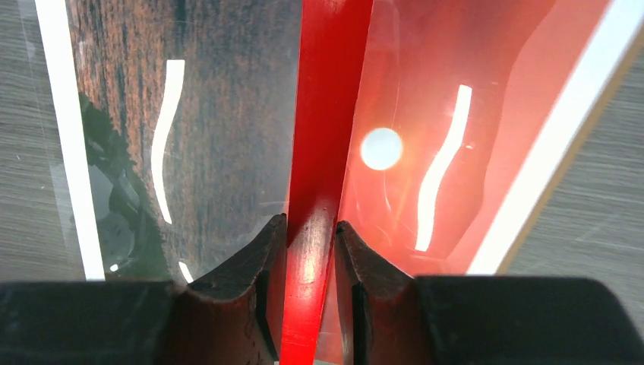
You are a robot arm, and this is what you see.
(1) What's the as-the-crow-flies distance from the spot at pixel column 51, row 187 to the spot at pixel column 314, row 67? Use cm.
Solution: approximately 24 cm
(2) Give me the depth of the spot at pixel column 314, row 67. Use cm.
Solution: approximately 11 cm
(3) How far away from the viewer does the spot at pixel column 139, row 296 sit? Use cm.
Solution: approximately 3 cm
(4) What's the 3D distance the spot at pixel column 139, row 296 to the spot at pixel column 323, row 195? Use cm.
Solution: approximately 10 cm
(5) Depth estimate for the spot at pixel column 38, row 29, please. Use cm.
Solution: approximately 19 cm
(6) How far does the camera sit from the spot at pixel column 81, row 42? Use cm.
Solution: approximately 19 cm
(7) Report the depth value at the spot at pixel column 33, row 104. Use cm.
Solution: approximately 21 cm
